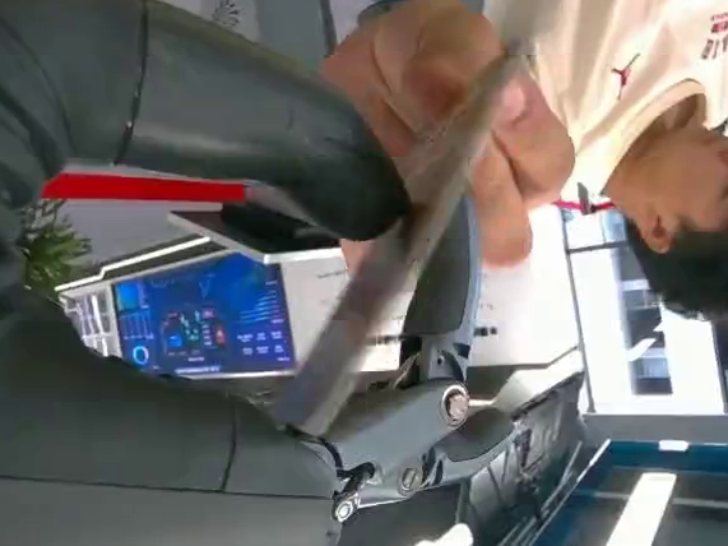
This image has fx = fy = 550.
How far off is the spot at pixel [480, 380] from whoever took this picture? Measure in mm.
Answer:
Close to 4327 mm.
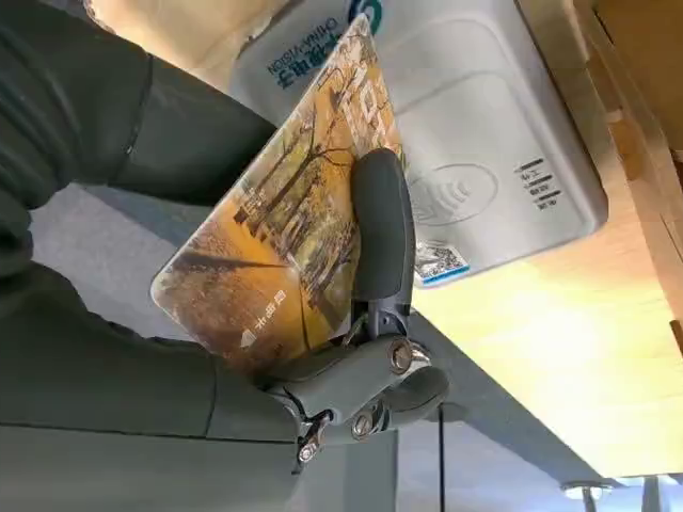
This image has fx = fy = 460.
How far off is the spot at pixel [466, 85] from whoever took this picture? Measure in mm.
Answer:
Close to 126 mm.
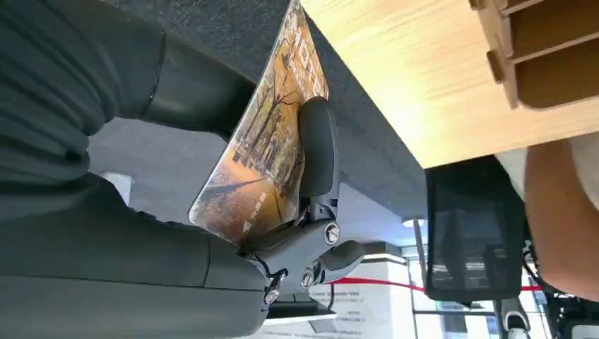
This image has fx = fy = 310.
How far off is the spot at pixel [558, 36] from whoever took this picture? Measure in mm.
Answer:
Close to 144 mm.
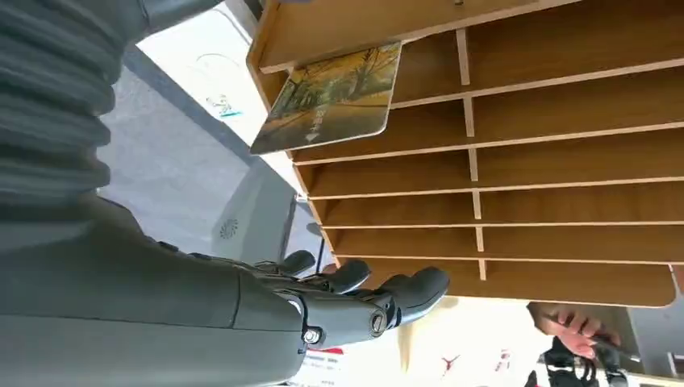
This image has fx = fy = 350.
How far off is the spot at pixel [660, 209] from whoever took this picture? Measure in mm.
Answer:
Close to 163 mm.
